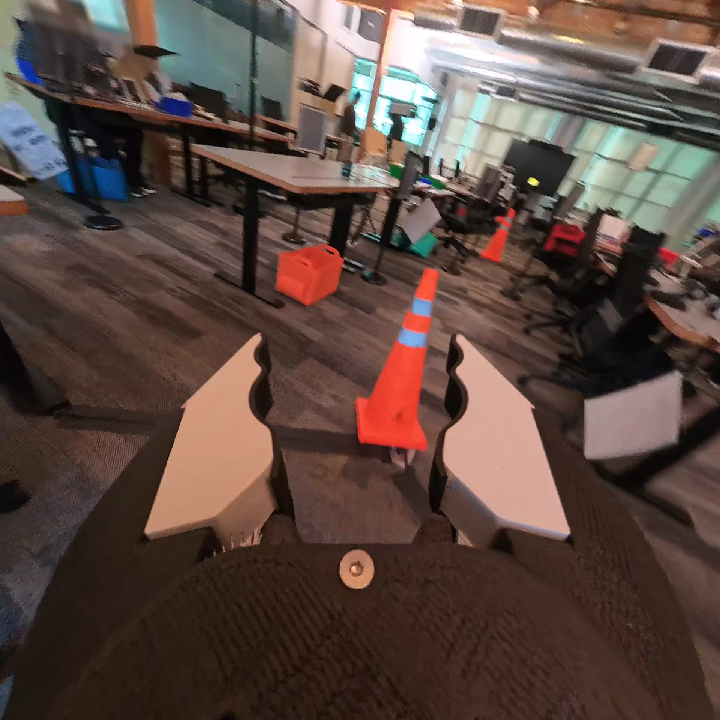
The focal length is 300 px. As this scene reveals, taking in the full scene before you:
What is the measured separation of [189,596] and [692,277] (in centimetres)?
223.8

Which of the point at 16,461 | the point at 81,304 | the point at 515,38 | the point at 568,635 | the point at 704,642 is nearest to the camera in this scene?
the point at 568,635

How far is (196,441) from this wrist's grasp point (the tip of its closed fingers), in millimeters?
92

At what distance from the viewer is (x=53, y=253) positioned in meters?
1.861

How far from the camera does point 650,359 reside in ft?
4.665

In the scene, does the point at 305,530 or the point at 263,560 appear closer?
the point at 263,560

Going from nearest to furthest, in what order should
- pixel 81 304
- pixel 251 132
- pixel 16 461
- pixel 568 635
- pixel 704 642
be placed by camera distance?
pixel 568 635
pixel 16 461
pixel 704 642
pixel 81 304
pixel 251 132

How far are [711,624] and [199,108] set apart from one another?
198.05 inches

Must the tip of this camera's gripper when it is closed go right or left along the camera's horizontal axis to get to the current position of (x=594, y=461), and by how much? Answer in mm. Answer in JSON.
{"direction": "right", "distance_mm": 1226}

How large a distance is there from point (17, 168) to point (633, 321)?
15.208 ft

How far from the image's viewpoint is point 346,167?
2218mm

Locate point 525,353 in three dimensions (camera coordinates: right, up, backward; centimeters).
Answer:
(131.8, 4.9, -240.5)

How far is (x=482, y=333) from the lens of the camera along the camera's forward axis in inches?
98.54

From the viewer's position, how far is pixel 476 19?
4.603m

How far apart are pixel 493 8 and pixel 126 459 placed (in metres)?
7.129

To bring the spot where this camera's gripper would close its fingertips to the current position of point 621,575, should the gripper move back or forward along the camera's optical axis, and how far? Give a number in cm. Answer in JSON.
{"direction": "back", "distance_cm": 10.1}

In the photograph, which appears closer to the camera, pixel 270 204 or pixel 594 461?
pixel 594 461

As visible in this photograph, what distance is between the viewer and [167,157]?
339.1cm

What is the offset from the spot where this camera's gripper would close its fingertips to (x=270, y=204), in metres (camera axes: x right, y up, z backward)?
(-1.141, 1.965, -3.702)

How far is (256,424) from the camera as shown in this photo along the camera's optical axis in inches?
3.30

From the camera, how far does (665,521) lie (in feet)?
4.612

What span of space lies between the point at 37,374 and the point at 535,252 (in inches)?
169.50

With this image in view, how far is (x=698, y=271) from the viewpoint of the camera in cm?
146.9

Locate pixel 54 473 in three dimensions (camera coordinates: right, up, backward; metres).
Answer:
(-0.947, -0.352, -0.935)

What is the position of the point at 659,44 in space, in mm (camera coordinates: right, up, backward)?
(3916, 4132, -3956)

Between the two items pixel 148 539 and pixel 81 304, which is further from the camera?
pixel 81 304

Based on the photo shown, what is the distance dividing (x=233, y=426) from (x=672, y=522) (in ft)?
6.987
